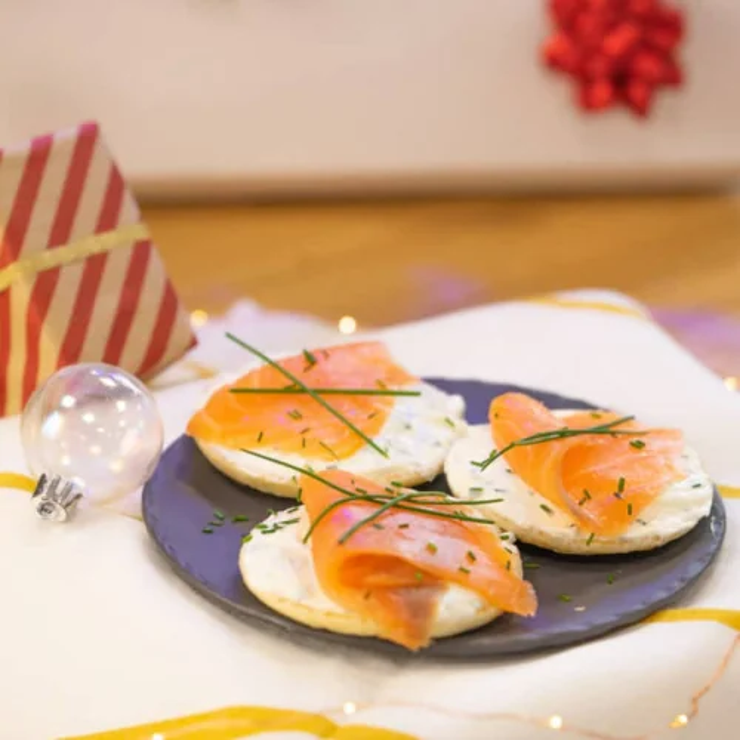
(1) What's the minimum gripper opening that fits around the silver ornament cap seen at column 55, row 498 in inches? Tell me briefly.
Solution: Something like 0.6 inches.
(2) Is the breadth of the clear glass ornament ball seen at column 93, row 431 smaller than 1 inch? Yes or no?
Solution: no
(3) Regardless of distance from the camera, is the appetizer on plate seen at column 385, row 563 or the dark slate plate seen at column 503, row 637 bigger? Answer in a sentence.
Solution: The dark slate plate is larger.
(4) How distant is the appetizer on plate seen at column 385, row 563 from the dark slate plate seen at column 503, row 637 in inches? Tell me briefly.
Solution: Somewhere around 1.7 inches.
